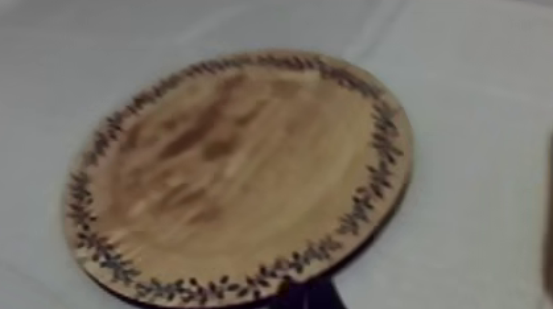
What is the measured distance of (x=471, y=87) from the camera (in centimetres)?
44.9

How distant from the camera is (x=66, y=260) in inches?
14.84

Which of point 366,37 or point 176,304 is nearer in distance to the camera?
point 176,304

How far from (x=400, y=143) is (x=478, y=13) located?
261mm

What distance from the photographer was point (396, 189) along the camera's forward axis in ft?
1.169

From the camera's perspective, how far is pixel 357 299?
0.313 meters

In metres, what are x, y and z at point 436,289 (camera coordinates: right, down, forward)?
(0.100, 0.086, 0.306)

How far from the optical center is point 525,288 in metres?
0.292

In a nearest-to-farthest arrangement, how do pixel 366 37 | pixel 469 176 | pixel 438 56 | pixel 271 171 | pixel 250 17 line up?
1. pixel 469 176
2. pixel 271 171
3. pixel 438 56
4. pixel 366 37
5. pixel 250 17

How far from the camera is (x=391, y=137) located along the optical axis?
0.399m

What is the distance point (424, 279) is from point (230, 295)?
0.125 meters

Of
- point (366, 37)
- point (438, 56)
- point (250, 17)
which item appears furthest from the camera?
point (250, 17)

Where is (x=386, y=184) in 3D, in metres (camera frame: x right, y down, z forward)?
(0.079, 0.021, 0.364)

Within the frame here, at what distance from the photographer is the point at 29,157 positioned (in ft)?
1.597

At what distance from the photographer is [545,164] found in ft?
1.200

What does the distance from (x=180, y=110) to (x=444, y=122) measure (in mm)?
248

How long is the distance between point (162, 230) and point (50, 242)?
104 millimetres

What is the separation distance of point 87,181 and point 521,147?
1.219ft

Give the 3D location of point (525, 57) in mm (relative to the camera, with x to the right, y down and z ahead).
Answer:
(252, -102, 474)

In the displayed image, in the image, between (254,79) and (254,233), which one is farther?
(254,79)

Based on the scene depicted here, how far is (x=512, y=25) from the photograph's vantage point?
521mm

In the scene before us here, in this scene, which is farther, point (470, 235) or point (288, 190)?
point (288, 190)

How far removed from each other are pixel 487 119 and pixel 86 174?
1.170 ft
